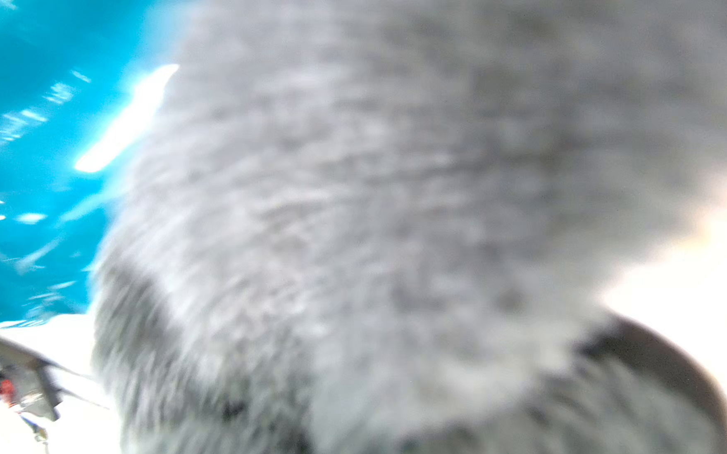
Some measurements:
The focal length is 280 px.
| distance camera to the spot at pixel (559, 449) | 6.4 cm |
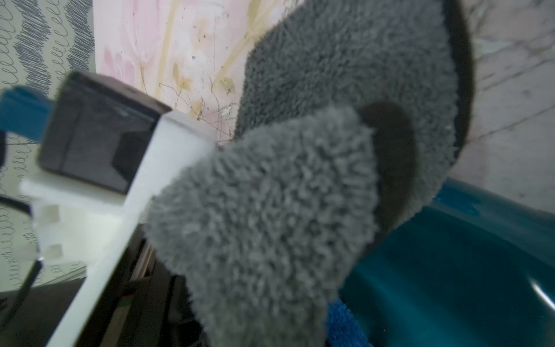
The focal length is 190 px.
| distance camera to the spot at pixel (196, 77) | 20.2 cm |
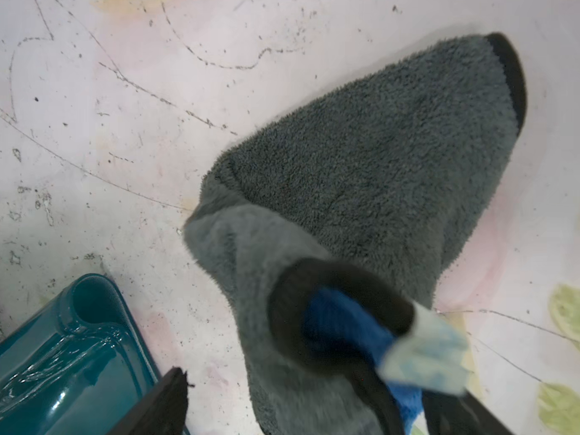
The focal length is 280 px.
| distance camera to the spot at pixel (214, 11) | 17.0 cm |
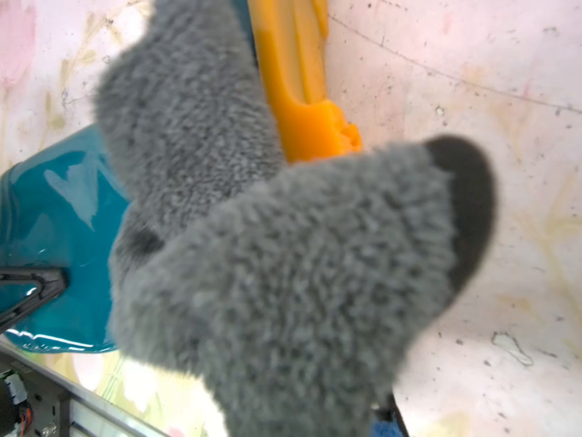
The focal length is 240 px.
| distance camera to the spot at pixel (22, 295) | 17.9 cm |
